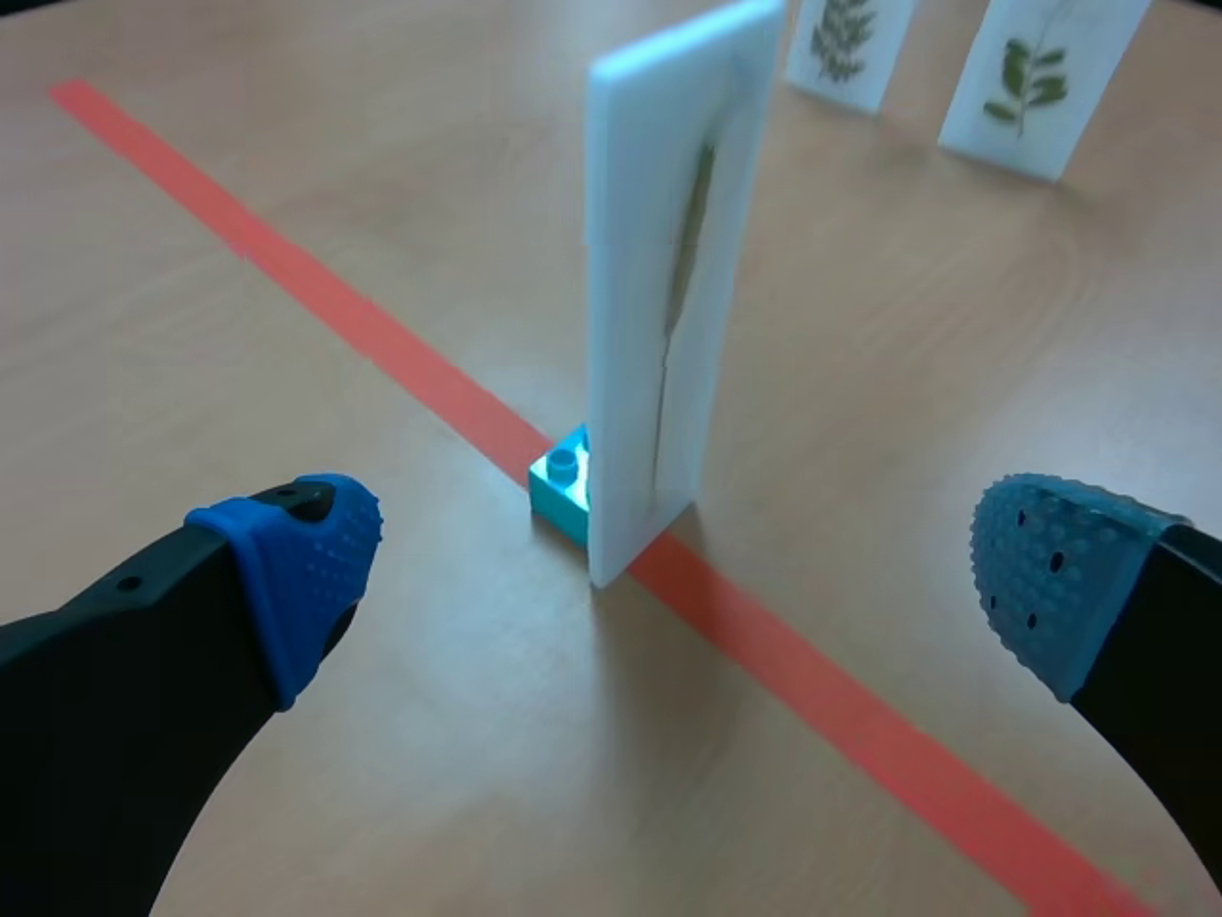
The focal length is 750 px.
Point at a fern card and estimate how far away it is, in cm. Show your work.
Pixel: (1045, 56)
Opposite edges: (975, 44), (1100, 95)
Span in the image = sqrt((1100 - 975)**2 + (95 - 44)**2) = 135 px
True span ~ 6.1 cm
Distance from the camera = focal length * true span / span in the image = 750 * 6.1 / 135 = 33.9 cm
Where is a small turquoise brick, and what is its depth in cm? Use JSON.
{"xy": [558, 472], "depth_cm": 22.3}
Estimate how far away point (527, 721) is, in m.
0.20
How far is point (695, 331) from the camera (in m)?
0.18
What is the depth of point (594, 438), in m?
0.17
